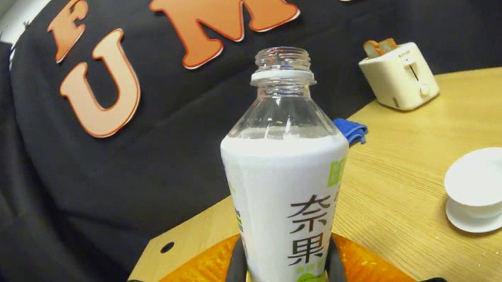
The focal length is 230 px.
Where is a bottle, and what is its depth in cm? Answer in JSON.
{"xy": [285, 144], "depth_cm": 8.2}
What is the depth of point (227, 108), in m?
0.593
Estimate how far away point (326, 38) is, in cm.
61.2
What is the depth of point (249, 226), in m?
0.097
